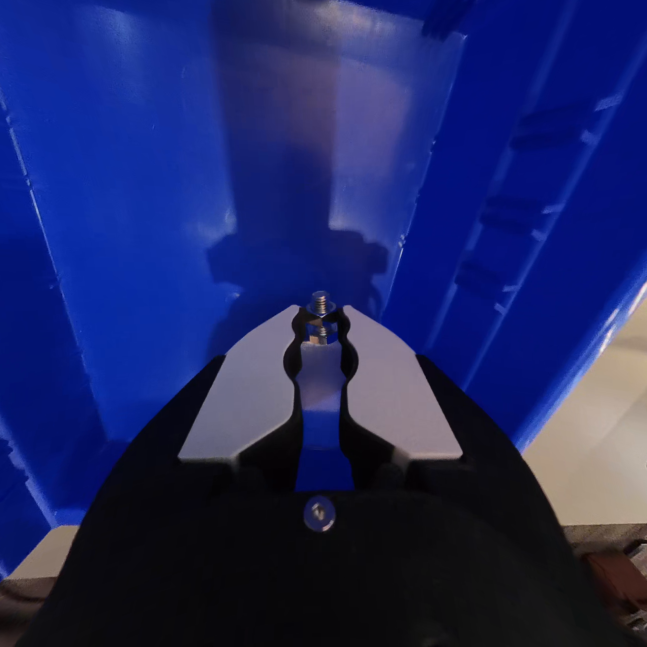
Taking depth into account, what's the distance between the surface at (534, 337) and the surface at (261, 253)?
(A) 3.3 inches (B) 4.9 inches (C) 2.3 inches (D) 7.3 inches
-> (B) 4.9 inches
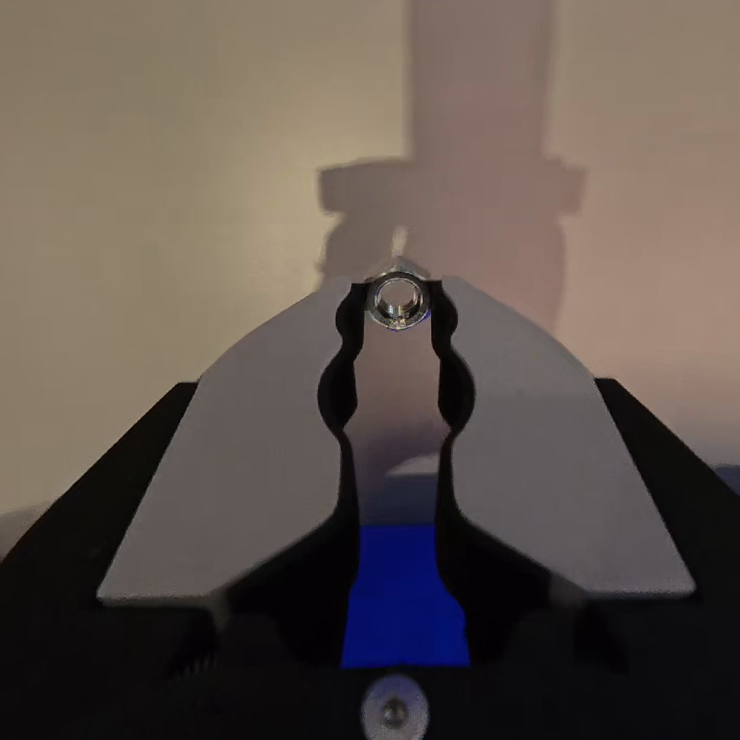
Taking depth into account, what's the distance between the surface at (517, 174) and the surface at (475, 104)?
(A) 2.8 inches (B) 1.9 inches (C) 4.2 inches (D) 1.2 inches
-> (D) 1.2 inches
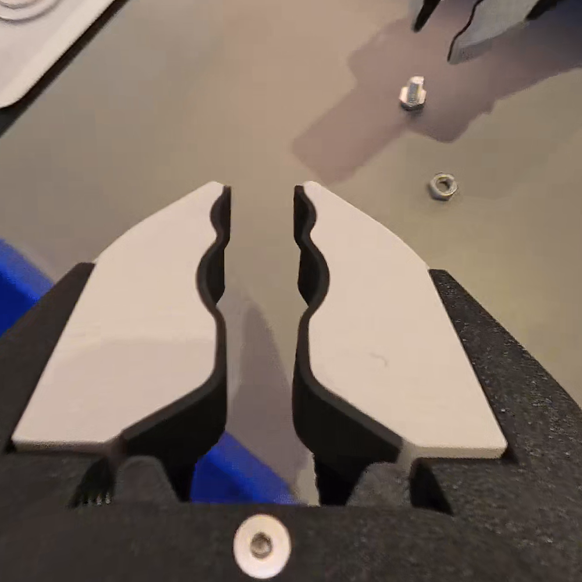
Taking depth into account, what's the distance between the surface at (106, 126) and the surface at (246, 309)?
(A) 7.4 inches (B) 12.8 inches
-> (A) 7.4 inches
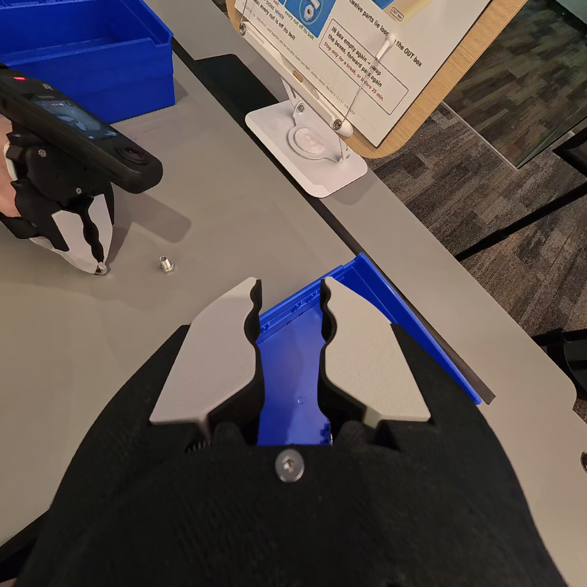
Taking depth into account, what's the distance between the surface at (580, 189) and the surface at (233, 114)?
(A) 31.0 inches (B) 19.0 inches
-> (A) 31.0 inches
